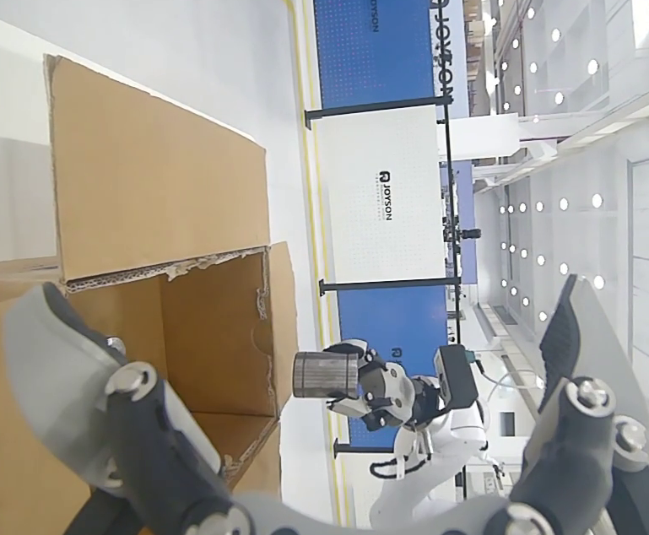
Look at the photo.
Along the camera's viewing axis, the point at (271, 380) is 0.5 m out.
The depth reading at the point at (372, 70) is 3.0 m.
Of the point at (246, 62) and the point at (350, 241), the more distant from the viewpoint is the point at (350, 241).
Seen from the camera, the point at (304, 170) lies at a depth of 3.2 m.
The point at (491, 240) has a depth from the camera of 6.9 m.
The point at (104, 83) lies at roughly 0.2 m from the camera.
